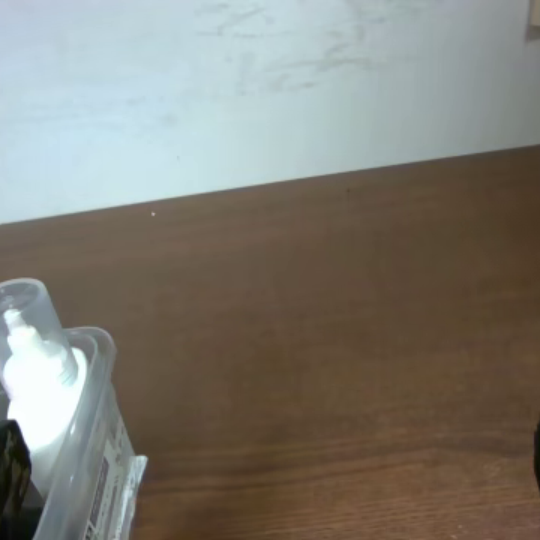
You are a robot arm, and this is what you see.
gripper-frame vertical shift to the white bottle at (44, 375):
down: 5.4 cm
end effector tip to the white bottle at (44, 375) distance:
14.1 cm
